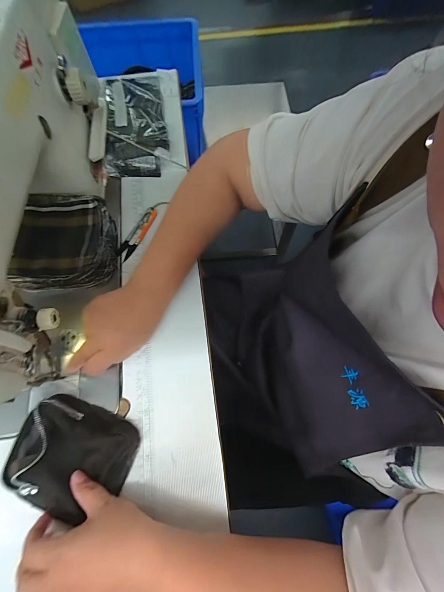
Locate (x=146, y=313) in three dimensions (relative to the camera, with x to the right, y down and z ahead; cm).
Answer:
(-9.2, 2.1, 32.6)

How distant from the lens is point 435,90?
191 millimetres

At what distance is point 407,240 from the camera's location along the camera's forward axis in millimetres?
212

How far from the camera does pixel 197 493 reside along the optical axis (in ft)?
1.01

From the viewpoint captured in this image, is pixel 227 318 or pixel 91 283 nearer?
pixel 91 283

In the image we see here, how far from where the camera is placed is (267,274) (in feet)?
1.86

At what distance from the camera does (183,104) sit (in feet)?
1.91

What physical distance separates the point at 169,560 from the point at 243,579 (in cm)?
6.9

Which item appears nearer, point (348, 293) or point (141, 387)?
point (348, 293)

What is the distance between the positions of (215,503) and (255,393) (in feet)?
0.63

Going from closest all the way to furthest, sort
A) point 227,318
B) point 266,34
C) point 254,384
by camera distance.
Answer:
point 254,384 < point 227,318 < point 266,34

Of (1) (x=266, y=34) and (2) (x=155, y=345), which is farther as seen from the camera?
(1) (x=266, y=34)

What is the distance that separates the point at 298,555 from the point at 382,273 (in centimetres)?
28.0

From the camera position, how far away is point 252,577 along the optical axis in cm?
24.3

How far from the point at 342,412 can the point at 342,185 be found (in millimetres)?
220

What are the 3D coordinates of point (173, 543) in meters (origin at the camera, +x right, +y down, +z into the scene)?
(-0.046, 0.236, 0.258)

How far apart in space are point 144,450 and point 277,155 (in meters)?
0.38

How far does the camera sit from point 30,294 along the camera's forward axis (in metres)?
0.39

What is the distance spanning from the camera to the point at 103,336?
1.029 feet

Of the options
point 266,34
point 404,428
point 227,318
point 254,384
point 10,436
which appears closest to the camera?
point 404,428

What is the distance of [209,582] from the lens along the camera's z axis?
0.24 m

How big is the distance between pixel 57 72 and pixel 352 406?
0.50 m

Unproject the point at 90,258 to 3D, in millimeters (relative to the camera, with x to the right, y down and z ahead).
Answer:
(-169, -49, 348)
